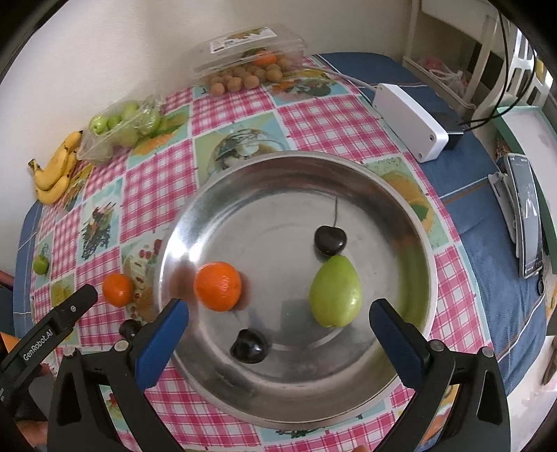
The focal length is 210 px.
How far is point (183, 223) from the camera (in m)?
0.18
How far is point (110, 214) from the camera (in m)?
0.24
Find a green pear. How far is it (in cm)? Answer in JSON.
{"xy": [335, 291], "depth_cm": 14.1}
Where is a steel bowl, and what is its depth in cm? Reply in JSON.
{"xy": [347, 167], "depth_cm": 17.6}
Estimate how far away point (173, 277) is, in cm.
17.3
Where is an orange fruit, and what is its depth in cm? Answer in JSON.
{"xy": [218, 286], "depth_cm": 15.2}
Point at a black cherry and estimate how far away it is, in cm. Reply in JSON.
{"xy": [249, 346], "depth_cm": 14.8}
